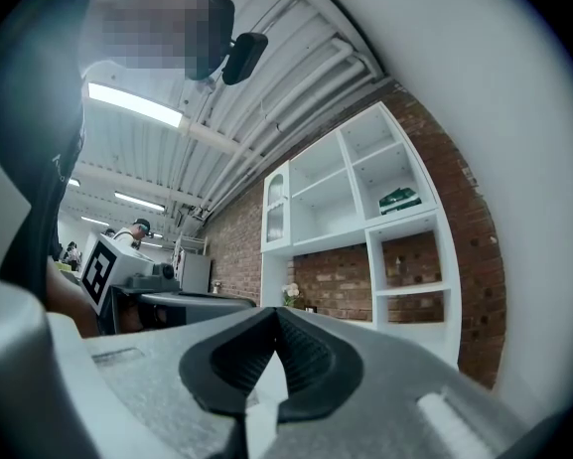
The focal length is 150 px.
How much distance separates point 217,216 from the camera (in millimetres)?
3414

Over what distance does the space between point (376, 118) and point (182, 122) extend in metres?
2.042

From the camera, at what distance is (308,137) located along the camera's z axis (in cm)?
159.4

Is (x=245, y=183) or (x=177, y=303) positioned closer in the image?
(x=177, y=303)

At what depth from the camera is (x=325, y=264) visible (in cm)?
105.2

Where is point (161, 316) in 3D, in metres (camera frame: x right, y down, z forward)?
(-0.106, 0.075, 0.094)

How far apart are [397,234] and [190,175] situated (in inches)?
135.71

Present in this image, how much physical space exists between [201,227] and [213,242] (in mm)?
1554

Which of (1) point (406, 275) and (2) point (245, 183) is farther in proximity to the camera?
(2) point (245, 183)

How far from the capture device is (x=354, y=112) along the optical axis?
1.174m

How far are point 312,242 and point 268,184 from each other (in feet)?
2.299

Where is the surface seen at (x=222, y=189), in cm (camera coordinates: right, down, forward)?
(-113.0, -72.5, 251.4)

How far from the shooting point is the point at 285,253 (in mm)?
1123

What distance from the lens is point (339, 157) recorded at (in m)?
1.056

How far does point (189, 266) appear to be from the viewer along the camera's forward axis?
8.111 ft

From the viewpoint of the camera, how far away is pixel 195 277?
8.112 feet

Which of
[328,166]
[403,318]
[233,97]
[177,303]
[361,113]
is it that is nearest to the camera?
[177,303]

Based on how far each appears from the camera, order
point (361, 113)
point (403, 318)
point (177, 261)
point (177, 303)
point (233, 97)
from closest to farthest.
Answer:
point (177, 303) → point (403, 318) → point (361, 113) → point (233, 97) → point (177, 261)

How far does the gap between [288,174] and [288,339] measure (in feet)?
3.559

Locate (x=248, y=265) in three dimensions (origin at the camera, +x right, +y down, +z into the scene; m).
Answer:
(-0.474, 0.459, 1.833)

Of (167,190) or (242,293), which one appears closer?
(242,293)

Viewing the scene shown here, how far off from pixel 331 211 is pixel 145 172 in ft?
12.321

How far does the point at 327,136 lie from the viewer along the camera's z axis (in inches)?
35.30
